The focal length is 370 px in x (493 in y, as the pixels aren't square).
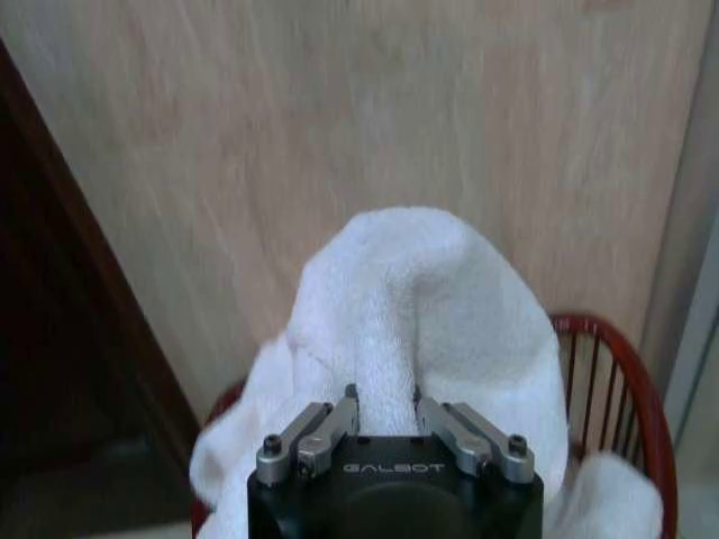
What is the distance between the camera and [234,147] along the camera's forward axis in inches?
11.16

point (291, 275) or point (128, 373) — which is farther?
point (128, 373)

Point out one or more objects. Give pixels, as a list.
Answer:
- towel (416,325)

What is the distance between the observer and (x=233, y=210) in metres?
0.306

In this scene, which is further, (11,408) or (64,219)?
(11,408)

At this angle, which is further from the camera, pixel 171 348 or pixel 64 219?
pixel 171 348

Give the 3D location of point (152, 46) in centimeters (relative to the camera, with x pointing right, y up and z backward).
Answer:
(-14.8, 12.0, -25.3)

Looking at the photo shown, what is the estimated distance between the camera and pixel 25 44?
0.253 metres

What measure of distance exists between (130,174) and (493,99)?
288mm

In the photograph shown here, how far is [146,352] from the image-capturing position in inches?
14.81

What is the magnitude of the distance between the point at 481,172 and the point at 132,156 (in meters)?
0.278

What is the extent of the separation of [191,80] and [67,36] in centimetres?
8.2

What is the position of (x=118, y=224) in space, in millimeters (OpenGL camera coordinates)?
(-210, 33, -311)

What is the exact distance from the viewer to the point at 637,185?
292 mm

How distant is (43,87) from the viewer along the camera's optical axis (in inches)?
10.43

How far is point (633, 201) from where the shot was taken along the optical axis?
298mm

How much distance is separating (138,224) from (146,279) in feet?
0.142

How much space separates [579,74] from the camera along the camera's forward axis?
10.29 inches
